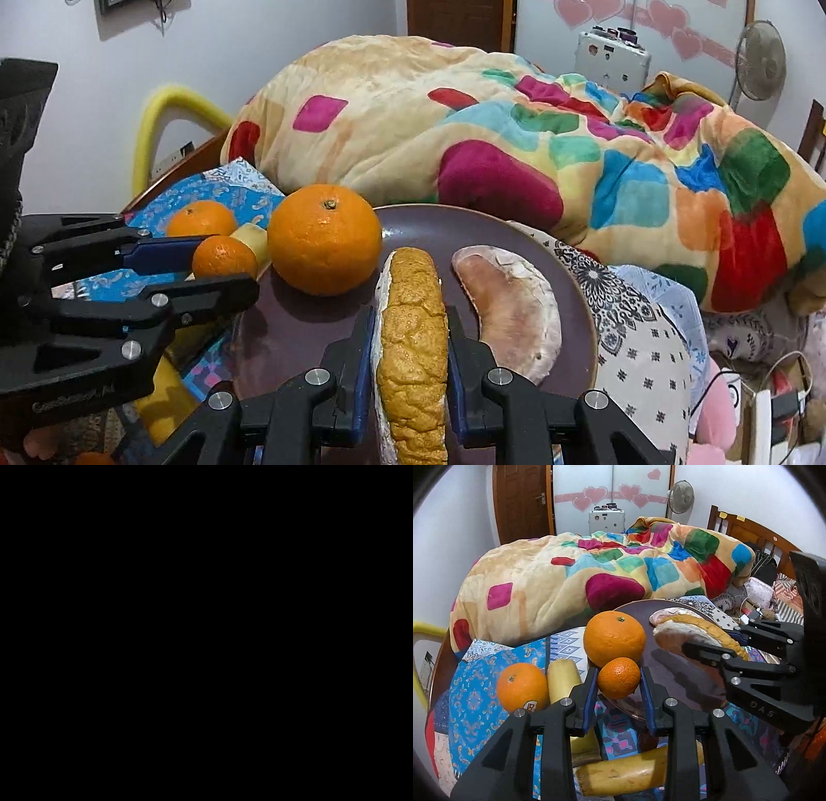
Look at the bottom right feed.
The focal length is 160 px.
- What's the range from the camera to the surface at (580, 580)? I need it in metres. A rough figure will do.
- 0.36 m
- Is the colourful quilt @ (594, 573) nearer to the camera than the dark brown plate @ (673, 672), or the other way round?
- the dark brown plate
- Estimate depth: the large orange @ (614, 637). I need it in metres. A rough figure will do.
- 0.15 m
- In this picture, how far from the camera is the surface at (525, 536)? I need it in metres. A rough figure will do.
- 1.78 m
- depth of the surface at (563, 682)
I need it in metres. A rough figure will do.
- 0.14 m
